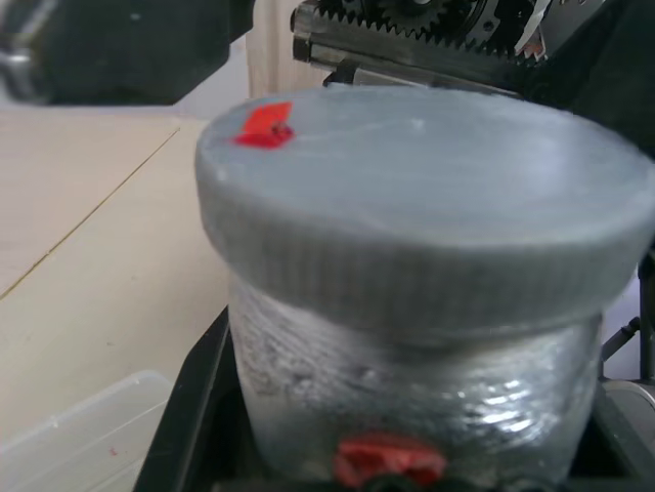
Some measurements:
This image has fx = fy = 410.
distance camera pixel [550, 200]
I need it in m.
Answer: In this image, the depth of pixel [550, 200] is roughly 0.061 meters.
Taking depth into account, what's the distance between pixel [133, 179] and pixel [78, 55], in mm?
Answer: A string stretched from pixel [133, 179] to pixel [78, 55] would measure 444 millimeters.
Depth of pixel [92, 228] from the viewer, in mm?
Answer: The depth of pixel [92, 228] is 374 millimeters.
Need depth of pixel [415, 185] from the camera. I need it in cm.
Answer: Pixel [415, 185] lies at roughly 6.3 centimeters from the camera.
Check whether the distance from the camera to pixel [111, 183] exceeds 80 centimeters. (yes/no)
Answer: no
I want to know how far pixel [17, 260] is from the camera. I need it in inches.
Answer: Measured from the camera, pixel [17, 260] is 12.9 inches away.
